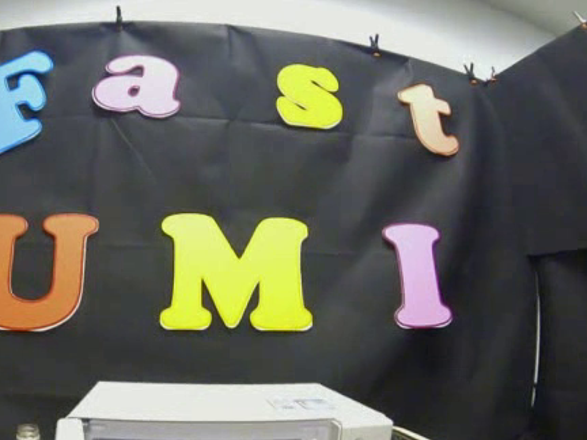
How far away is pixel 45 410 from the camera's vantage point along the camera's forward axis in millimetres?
669

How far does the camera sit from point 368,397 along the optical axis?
35.40 inches

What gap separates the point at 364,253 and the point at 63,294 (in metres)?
0.69

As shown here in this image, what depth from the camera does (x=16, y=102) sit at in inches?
36.03

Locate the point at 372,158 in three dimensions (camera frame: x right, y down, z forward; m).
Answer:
(0.217, -0.193, 1.149)

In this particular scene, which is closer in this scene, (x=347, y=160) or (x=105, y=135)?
(x=105, y=135)

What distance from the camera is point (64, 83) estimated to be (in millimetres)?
981

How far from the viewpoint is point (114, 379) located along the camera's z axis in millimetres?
754

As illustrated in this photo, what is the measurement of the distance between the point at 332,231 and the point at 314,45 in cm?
68.3

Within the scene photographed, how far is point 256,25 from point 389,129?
53.3 cm

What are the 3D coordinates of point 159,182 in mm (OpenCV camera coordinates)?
(-298, -104, 967)

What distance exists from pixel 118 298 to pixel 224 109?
0.60 meters

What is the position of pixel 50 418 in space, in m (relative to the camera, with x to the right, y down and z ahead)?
(-0.467, 0.434, 0.666)

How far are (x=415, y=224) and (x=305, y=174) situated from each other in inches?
12.16

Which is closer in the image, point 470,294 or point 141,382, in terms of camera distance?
point 141,382

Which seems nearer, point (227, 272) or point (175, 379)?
point (175, 379)

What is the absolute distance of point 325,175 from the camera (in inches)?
43.57

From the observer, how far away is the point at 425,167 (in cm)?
119.5

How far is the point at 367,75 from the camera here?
4.189ft

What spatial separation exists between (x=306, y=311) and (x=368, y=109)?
688 mm

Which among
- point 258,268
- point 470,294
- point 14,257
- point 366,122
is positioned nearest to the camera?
point 14,257

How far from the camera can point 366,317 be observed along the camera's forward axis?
959 mm

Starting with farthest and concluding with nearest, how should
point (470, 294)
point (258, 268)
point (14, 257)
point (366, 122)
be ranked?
point (366, 122), point (470, 294), point (258, 268), point (14, 257)
